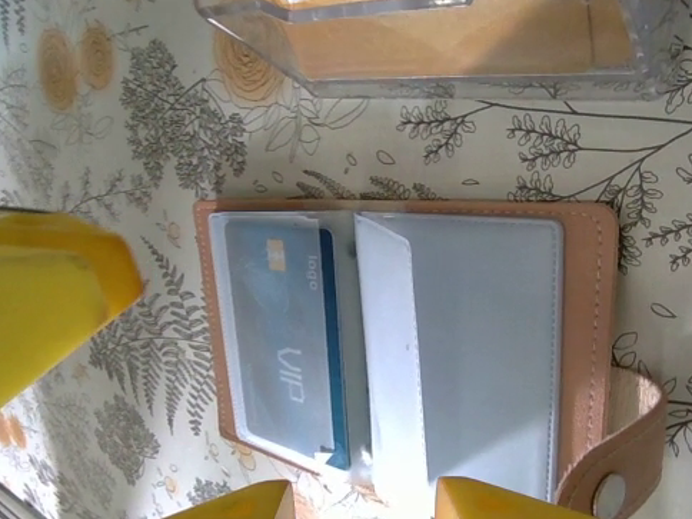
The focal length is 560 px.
- The blue card seen at (286, 336) is less than 16 inches from camera, true?
[1] No
[2] Yes
- 2
- What distance is the card holder seen at (483, 336) from the camera at?
[1] 2.9 inches
[2] 12.1 inches
[3] 5.9 inches
[4] 1.4 inches
- 3
- Tell me how far into the scene the spot at (534, 126) sits, measured from the camera.
[1] 5.6 inches
[2] 11.0 inches
- 1
- Can you tell how far the spot at (492, 110) is from the camera?
[1] 50.7 inches
[2] 12.0 inches
[3] 5.8 inches
[4] 24.6 inches
- 3
- How far does the blue card seen at (286, 336) sit from the spot at (492, 110)?
[1] 7.4 inches
[2] 4.0 inches
[3] 2.2 inches
- 2
- How far apart, point to point, are the card holder seen at (483, 336) and the spot at (219, 149)?
[1] 5.0 inches
[2] 10.8 inches
[3] 2.3 inches
[4] 1.1 inches
- 1
